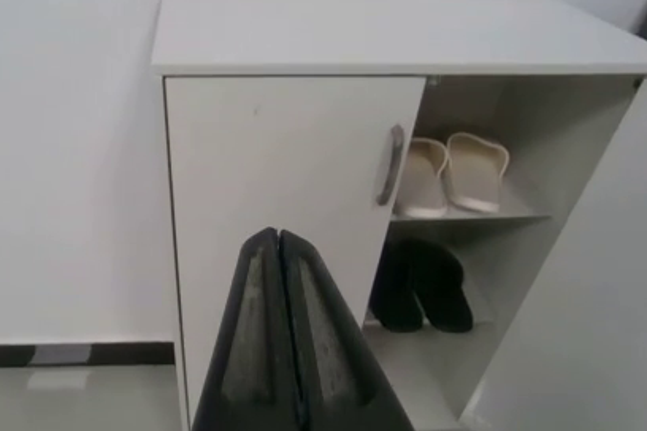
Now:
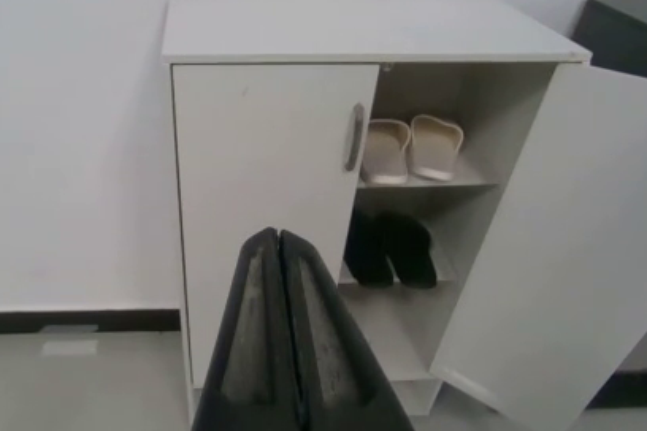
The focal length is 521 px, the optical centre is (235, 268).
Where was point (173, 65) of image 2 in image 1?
[166, 77]
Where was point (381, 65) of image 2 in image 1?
[427, 78]
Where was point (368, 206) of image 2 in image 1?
[390, 232]
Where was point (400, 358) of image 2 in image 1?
[426, 407]
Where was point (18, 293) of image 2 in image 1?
out of view
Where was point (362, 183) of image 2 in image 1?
[394, 216]
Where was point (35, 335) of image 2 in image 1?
[18, 369]
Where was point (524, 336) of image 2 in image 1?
[577, 391]
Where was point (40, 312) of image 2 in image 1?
[20, 345]
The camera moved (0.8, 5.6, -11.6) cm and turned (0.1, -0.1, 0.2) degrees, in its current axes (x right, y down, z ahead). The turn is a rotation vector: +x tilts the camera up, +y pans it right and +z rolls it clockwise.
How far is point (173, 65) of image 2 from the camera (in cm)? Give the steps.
Same point in image 1: (166, 77)
Lens distortion: small
Corrected for the turn = (166, 77) rotated by (-0.1, 0.1, -0.2) degrees = (166, 78)
Parallax in y = 78 − 65 = 13 px
Pixels from centre = 78 − 268 = -190 px
Depth = (focal length × move down − pixels from centre × move ahead) / parallax = (521 × 5.6 − (-190) × (-11.6)) / 13 = (2917.6 − 2204) / 13 = 713.6 / 13 = 54.9 cm
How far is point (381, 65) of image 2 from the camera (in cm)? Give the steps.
Same point in image 1: (427, 78)
Lens distortion: small
Corrected for the turn = (427, 78) rotated by (-0.1, 0.1, -0.2) degrees = (427, 78)
Parallax in x = 427 − 381 = 46 px
Pixels from centre = 427 − 235 = 192 px
Depth = (focal length × move right − pixels from centre × move ahead) / parallax = (521 × 0.8 − 192 × (-11.6)) / 46 = (416.8 − (-2227.2)) / 46 = 2644 / 46 = 57.5 cm
